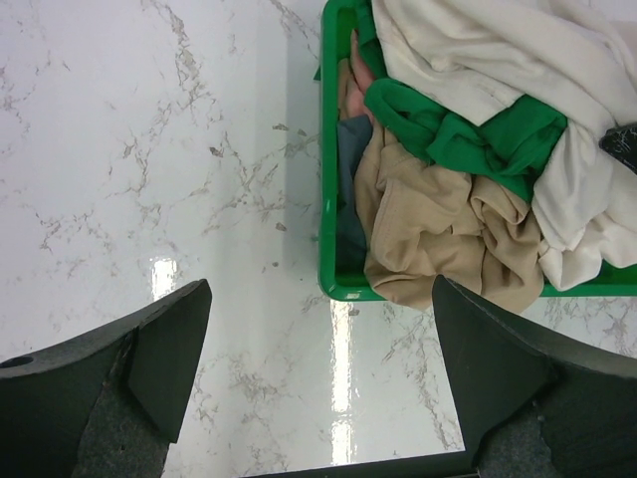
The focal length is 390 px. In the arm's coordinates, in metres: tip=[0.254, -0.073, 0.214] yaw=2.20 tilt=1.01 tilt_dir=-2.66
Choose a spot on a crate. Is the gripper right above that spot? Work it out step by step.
Crate: at (343, 286)
Where the gripper would land: (267, 287)
Gap right in the picture ≈ 0.052 m
Gap up in the picture ≈ 0.002 m
Picture right, in the arm's axes = (cos(yaw), sin(yaw)) = (cos(2.20), sin(2.20)) = (-0.589, 0.808)
Picture up, in the arm's axes = (-sin(yaw), cos(yaw)) = (-0.808, -0.589)
Move = gap right × picture right + gap up × picture up = 0.052 × (-0.589, 0.808) + 0.002 × (-0.808, -0.589) = (-0.032, 0.041) m
Goal = tip + move = (0.254, -0.073) + (-0.032, 0.041) = (0.222, -0.032) m
Length of the move = √((-0.032)² + 0.041²) = 0.052 m
Lined up (within 0.02 m)? 0.052 ≥ 0.02, so no
